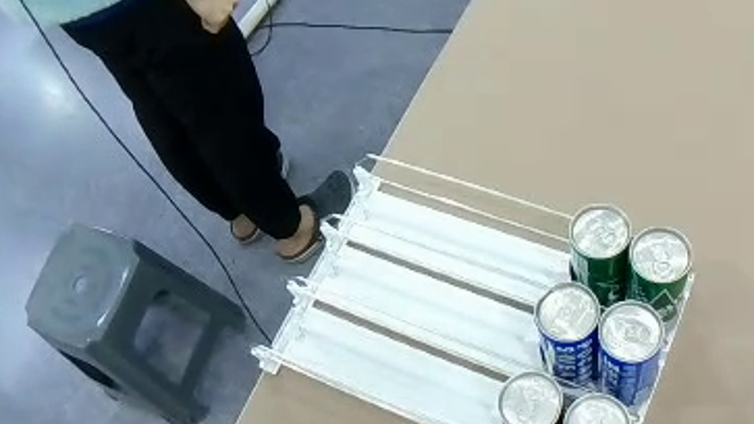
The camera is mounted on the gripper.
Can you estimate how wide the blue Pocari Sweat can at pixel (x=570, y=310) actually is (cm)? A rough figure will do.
About 4 cm.
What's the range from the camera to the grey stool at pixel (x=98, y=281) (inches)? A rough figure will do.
About 56 in.
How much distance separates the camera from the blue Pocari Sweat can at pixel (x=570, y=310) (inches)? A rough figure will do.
About 23 in.
